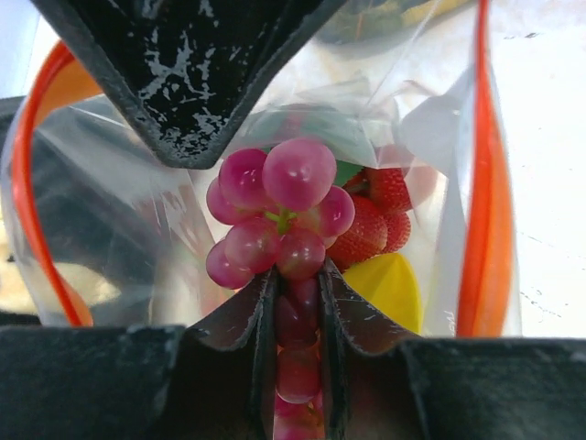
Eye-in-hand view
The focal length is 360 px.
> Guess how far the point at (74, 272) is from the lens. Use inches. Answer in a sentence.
The estimated depth of the point at (74, 272) from the camera is 10.1 in.
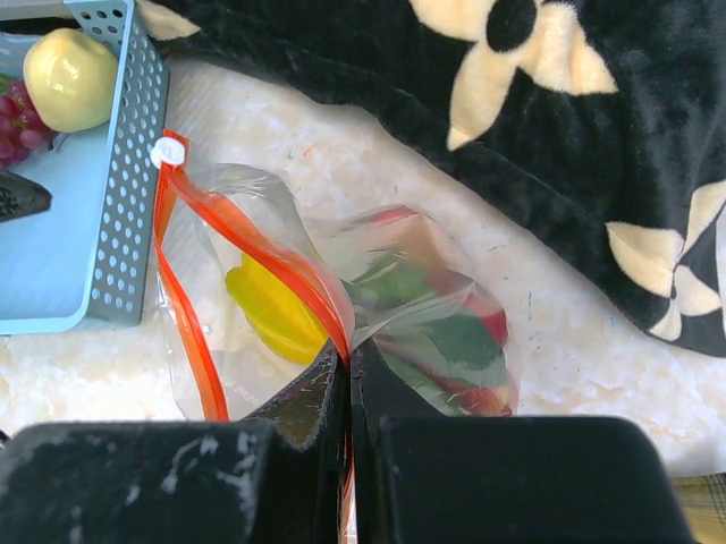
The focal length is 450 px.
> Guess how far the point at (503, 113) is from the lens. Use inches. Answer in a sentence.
The estimated depth of the point at (503, 113) from the camera is 11.8 in.
